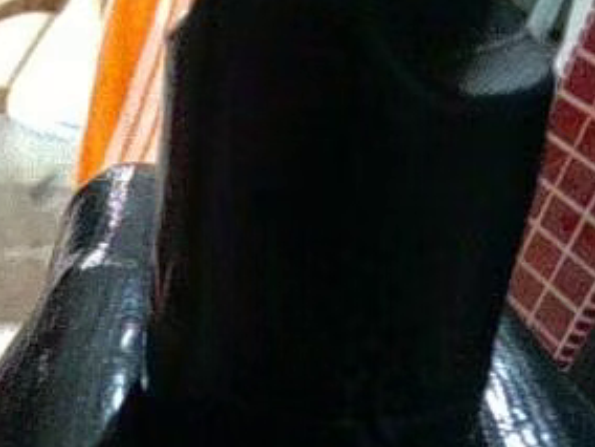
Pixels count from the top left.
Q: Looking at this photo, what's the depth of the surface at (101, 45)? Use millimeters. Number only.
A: 1053
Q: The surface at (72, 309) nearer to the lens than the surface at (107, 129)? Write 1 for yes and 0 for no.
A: 1
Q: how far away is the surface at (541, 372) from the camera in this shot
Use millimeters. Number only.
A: 67
